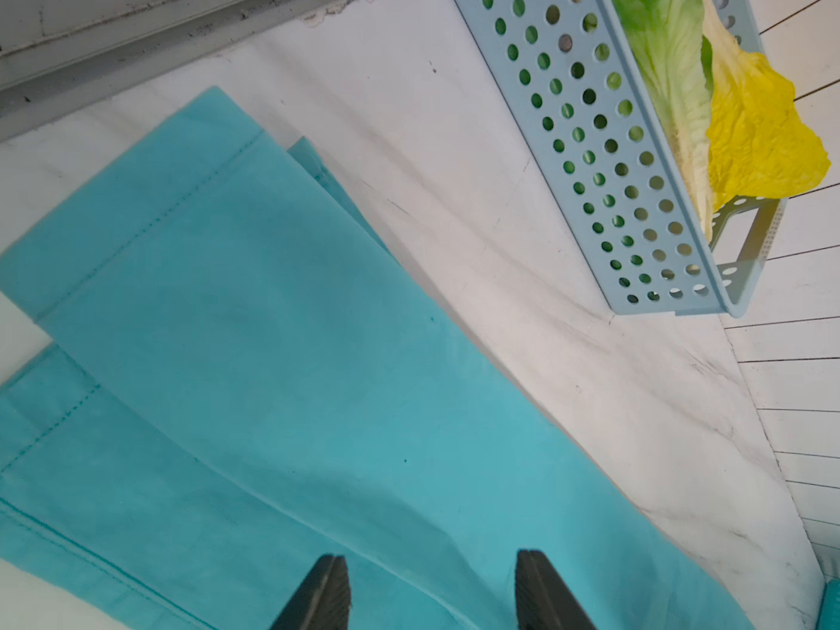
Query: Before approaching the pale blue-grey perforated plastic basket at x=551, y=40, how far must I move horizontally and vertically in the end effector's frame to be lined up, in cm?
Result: It's 7.4 cm to the right and 12.6 cm up in the gripper's frame.
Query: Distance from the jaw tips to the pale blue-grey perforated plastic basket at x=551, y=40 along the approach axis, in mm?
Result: About 212 mm, forward only.
